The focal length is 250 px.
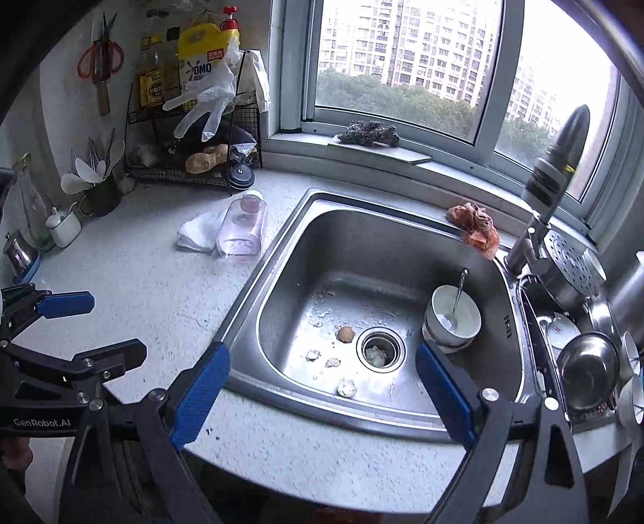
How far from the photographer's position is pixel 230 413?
0.207 meters

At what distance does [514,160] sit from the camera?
0.477m

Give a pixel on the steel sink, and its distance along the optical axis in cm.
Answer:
(282, 249), 37.1 cm

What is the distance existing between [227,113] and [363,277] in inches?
17.98

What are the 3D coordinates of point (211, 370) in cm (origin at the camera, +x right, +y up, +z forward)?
(-4.7, -4.0, 9.0)

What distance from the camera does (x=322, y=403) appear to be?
0.729 feet

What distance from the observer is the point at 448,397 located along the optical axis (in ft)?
0.245

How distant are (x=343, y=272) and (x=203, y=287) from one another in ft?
1.110

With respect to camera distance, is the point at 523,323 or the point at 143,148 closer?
the point at 523,323

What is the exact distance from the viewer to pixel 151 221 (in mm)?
397

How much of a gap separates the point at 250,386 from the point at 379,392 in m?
0.283

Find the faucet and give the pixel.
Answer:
(543, 209)

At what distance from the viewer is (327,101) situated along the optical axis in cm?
50.5

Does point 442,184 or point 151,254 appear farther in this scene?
point 442,184

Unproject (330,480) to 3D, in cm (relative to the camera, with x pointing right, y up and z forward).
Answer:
(0.6, -19.1, 17.1)

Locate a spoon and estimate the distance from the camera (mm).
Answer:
(459, 292), 459 mm

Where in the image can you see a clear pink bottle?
(242, 227)

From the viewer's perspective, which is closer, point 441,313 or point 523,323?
point 523,323

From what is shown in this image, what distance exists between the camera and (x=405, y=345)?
488 millimetres

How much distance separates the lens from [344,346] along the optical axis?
47.9cm

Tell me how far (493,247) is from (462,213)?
0.097 meters

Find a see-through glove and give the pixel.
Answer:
(205, 100)

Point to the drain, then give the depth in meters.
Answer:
(380, 349), 0.489 meters
